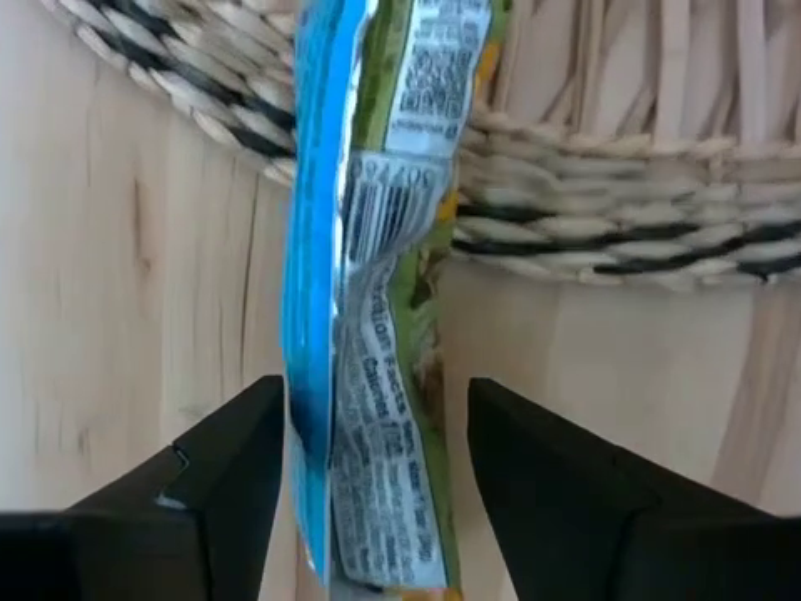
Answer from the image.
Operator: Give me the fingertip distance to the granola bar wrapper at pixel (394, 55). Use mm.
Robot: 64mm
